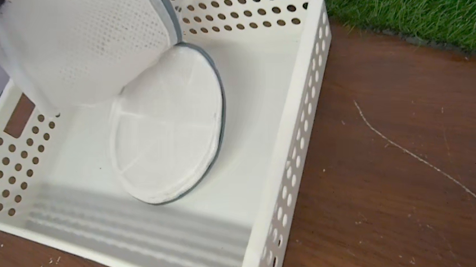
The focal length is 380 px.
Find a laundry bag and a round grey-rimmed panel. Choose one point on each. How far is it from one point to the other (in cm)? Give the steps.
Laundry bag: at (73, 8), depth ≈ 30.6 cm
Round grey-rimmed panel: at (166, 131), depth ≈ 36.6 cm
Difference in the image plane ≈ 11.3 cm
Depth difference = 36.6 - 30.6 = 6.0 cm
Distance = √(difference in the image plane² + depth difference²) = √(11.3² + 6.0²) = 12.8 cm
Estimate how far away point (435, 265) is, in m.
0.250
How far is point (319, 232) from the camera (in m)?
0.292
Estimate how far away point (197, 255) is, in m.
0.327
